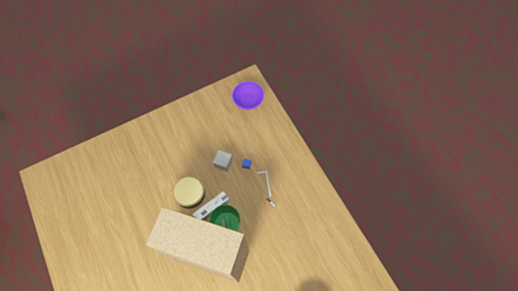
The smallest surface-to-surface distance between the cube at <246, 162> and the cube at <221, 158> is 3.3 cm.
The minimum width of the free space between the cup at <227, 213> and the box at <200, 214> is 0.7 cm.
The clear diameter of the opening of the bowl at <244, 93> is 9.0 cm.
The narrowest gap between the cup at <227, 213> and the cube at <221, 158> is 11.1 cm.
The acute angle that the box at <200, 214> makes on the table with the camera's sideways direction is 38 deg.
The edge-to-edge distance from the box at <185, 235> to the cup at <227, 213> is 0.9 cm.
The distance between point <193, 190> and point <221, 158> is 11.8 cm.
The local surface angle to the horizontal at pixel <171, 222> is 0 deg.
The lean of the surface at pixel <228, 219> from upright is 90 deg.
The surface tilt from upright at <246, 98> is 89 deg.
